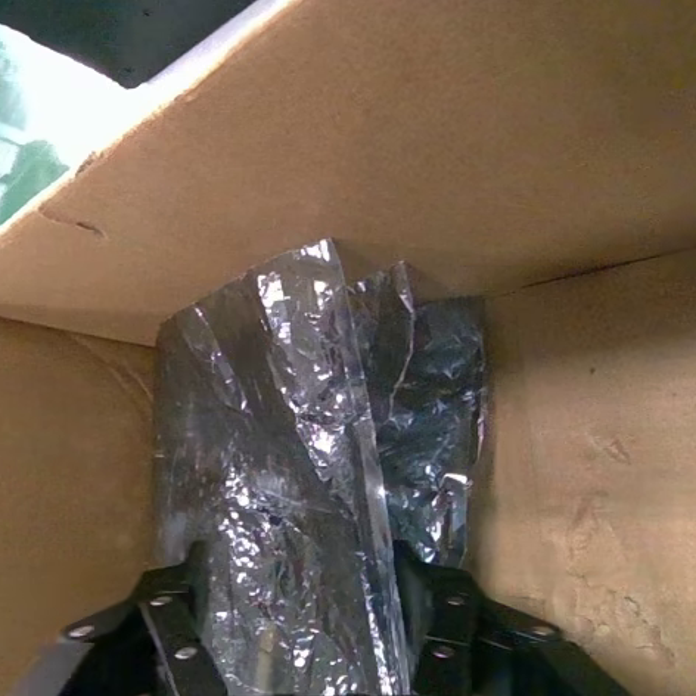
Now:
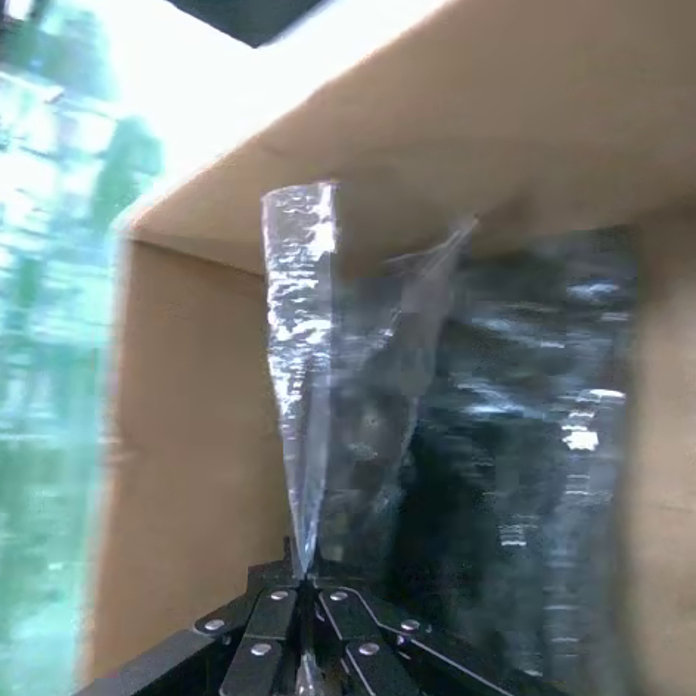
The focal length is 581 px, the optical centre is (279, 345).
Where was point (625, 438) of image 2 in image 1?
[482, 526]
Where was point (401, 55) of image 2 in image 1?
[178, 123]
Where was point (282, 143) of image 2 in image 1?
[75, 212]
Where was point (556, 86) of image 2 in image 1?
[367, 162]
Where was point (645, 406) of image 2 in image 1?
[500, 491]
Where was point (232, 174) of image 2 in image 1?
[30, 243]
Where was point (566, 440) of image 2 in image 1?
[430, 529]
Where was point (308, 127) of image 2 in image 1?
[99, 197]
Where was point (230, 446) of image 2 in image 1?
[66, 538]
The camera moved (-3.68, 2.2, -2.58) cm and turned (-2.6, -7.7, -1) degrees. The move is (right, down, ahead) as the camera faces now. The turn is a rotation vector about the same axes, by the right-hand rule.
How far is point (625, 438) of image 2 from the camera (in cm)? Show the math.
In image 1: (482, 526)
Lens distortion: small
With the camera's turn undone = (482, 526) rotated by (2.6, 7.7, 1) degrees = (568, 511)
Shift in y = 511 - 438 = 73 px
Pixels from centre = 511 - 345 = 166 px
Depth = (focal length * move down - pixels from centre * move ahead) / shift = (581 * 2.2 - 166 * (-2.58)) / 73 = (1278.2 - (-428.28)) / 73 = 1706.48 / 73 = 23.4 cm
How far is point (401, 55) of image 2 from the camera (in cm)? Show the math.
In image 1: (178, 123)
Lens distortion: small
With the camera's turn undone = (178, 123) rotated by (2.6, 7.7, 1) degrees = (260, 94)
Shift in x = 260 - 401 = -141 px
Pixels from centre = 260 - 279 = -19 px
Depth = (focal length * move right - pixels from centre * move ahead) / shift = (581 * (-3.68) - (-19) * (-2.58)) / (-141) = (-2138.08 - 49.02) / (-141) = -2187.1 / (-141) = 15.5 cm
